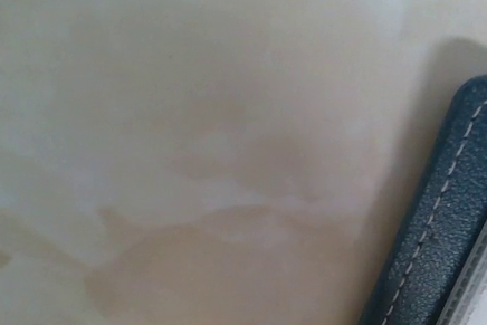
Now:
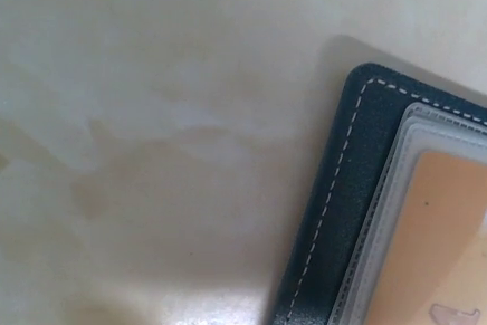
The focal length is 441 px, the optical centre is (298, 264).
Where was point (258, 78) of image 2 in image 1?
[308, 145]
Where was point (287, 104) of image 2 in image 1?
[346, 174]
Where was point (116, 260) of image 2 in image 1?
out of view
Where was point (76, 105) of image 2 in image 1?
[82, 191]
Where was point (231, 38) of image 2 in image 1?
[273, 97]
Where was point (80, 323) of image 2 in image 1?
out of view
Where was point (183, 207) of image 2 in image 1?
[215, 299]
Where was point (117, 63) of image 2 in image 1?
[129, 138]
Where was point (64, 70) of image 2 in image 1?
[65, 152]
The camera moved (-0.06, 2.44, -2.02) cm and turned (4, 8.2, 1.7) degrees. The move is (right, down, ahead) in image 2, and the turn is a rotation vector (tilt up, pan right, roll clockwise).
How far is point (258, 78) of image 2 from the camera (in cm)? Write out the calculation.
Match in image 1: (308, 145)
Lens distortion: small
Corrected for the turn = (308, 145) rotated by (-4, -8.2, -1.7) degrees = (242, 177)
Disparity in y = 177 - 78 = 99 px
Pixels from centre = 177 - 264 = -87 px
Depth = (focal length * move down - pixels from centre * move ahead) / disparity = (441 * 2.44 - (-87) * (-2.02)) / 99 = (1076.04 - 175.74) / 99 = 900.3 / 99 = 9.1 cm
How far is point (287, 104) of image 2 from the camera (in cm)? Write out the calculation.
Match in image 1: (346, 174)
Lens distortion: small
Corrected for the turn = (346, 174) rotated by (-4, -8.2, -1.7) degrees = (280, 206)
Disparity in y = 206 - 104 = 102 px
Pixels from centre = 206 - 264 = -58 px
Depth = (focal length * move down - pixels from centre * move ahead) / disparity = (441 * 2.44 - (-58) * (-2.02)) / 102 = (1076.04 - 117.16) / 102 = 958.88 / 102 = 9.4 cm
